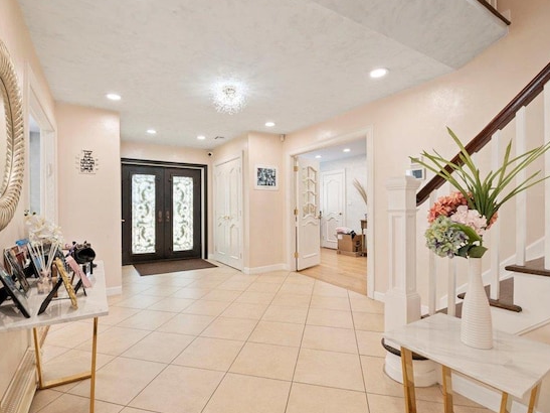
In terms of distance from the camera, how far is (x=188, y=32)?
1986 mm

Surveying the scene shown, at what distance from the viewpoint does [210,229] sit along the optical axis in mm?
6131

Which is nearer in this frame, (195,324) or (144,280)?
(195,324)

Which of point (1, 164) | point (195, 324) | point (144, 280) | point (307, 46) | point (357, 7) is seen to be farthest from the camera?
point (144, 280)

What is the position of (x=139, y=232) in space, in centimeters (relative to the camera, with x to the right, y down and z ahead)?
(-284, 54, 553)

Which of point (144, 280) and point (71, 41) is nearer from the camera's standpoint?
point (71, 41)

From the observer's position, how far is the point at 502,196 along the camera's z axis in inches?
94.3

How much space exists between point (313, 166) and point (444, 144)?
283cm

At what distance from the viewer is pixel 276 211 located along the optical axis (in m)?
4.99

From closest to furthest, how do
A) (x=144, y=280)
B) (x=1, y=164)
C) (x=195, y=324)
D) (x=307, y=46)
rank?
(x=1, y=164) < (x=307, y=46) < (x=195, y=324) < (x=144, y=280)

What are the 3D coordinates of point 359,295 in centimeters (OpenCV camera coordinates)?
(108, 116, 362)

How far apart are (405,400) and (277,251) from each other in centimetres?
380

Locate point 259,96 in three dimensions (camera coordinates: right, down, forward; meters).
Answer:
(-0.19, -1.28, 3.20)

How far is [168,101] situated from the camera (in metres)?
3.24

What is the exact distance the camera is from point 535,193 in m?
2.21

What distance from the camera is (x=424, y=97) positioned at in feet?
9.84

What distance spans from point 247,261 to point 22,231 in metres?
3.32

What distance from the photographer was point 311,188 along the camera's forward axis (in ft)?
17.9

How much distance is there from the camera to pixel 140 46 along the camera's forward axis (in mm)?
2129

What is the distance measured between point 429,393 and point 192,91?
10.9ft

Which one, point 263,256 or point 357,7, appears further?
point 263,256

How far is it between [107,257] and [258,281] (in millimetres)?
2158

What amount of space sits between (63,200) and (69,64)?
1584 mm
